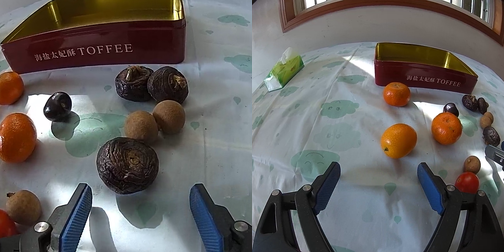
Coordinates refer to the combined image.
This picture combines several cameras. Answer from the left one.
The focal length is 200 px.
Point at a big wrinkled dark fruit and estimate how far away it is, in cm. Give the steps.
Location: (128, 165)
Opposite edges: (98, 174), (156, 154)
Apparent size = √((156 - 98)² + (174 - 154)²) = 61 px
Physical size ≈ 3.8 cm
Distance = focal length · physical size / apparent size = 200 · 3.8 / 61 = 12.5 cm
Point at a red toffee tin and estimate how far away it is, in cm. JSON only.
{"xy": [109, 46], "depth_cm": 18.8}
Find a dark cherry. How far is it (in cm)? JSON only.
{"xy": [58, 107], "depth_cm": 15.7}
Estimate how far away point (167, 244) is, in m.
0.107
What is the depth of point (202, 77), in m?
0.187
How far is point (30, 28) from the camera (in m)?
0.252
